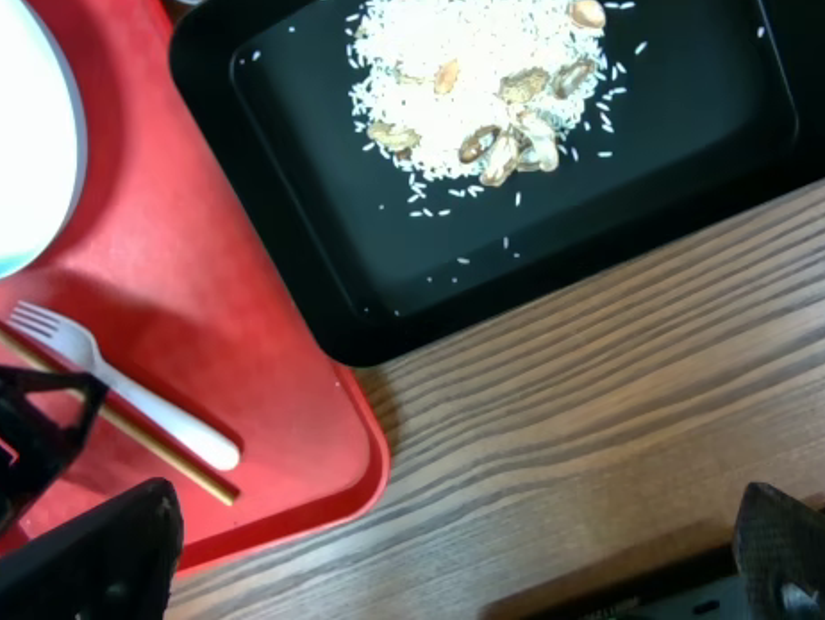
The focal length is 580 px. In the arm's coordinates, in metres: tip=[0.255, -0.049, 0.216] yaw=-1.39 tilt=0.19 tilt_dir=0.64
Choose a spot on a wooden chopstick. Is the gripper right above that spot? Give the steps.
Wooden chopstick: at (222, 492)
Where the gripper would land: (494, 254)
Gap right in the picture ≈ -0.171 m
Gap up in the picture ≈ -0.160 m
Picture right, in the arm's axes = (cos(yaw), sin(yaw)) = (cos(-1.39), sin(-1.39)) = (0.180, -0.984)
Picture up, in the arm's axes = (-sin(yaw), cos(yaw)) = (0.984, 0.180)
Move = gap right × picture right + gap up × picture up = -0.171 × (0.180, -0.984) + (-0.160) × (0.984, 0.180) = (-0.188, 0.139) m
Target = tip + move = (0.255, -0.049) + (-0.188, 0.139) = (0.067, 0.090) m
Length of the move = √((-0.188)² + 0.139²) = 0.234 m
Lined up (within 0.02 m)? 0.234 ≥ 0.02, so no
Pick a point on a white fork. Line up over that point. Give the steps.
White fork: at (59, 333)
Where the gripper would land: (494, 254)
Gap right in the picture ≈ -0.262 m
Gap up in the picture ≈ -0.056 m
Picture right, in the arm's axes = (cos(yaw), sin(yaw)) = (cos(-1.39), sin(-1.39)) = (0.180, -0.984)
Picture up, in the arm's axes = (-sin(yaw), cos(yaw)) = (0.984, 0.180)
Move = gap right × picture right + gap up × picture up = -0.262 × (0.180, -0.984) + (-0.056) × (0.984, 0.180) = (-0.102, 0.248) m
Target = tip + move = (0.255, -0.049) + (-0.102, 0.248) = (0.153, 0.199) m
Length of the move = √((-0.102)² + 0.248²) = 0.268 m
Lined up to begin with (within 0.02 m)? 0.268 ≥ 0.02, so no
